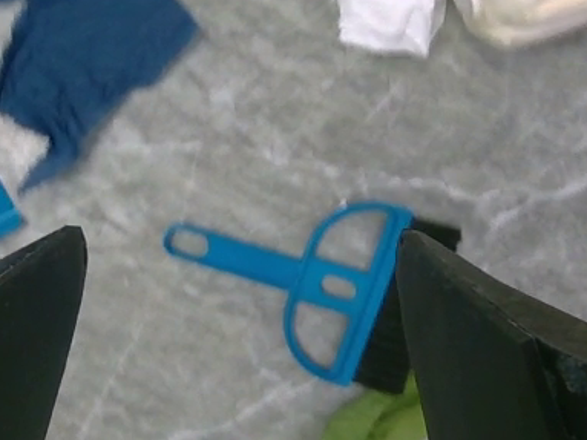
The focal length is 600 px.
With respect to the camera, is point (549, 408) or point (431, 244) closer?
point (549, 408)

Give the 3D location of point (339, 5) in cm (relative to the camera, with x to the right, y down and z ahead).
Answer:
(2.4, -11.2, 30.7)

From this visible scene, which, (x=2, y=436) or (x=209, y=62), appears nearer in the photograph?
(x=2, y=436)

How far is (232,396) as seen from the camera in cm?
35.8

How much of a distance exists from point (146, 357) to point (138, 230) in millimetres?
75

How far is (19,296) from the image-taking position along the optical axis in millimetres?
108

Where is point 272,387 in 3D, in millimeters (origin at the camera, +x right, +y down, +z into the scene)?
(-13, 96, 358)

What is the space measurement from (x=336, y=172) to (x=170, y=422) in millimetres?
175

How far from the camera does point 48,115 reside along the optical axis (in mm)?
305

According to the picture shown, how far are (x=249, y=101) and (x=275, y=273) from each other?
9.6 centimetres

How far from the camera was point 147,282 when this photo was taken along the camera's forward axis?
33.6cm

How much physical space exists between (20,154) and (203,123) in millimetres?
99

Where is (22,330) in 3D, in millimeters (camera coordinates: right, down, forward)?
(-50, 20, 109)

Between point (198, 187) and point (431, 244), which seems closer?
point (431, 244)

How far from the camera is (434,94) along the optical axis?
32.3 cm

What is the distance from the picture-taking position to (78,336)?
1.119ft

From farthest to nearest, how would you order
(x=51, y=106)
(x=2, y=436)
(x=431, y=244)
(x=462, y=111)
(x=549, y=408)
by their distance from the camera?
(x=462, y=111), (x=51, y=106), (x=431, y=244), (x=2, y=436), (x=549, y=408)

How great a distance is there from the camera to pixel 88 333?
34.1 cm

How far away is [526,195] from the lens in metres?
0.342

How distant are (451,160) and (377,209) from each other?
48 mm

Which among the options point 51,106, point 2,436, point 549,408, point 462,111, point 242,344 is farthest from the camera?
point 242,344

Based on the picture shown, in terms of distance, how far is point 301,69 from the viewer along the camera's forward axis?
0.314 m

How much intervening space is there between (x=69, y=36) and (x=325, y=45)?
0.435ft
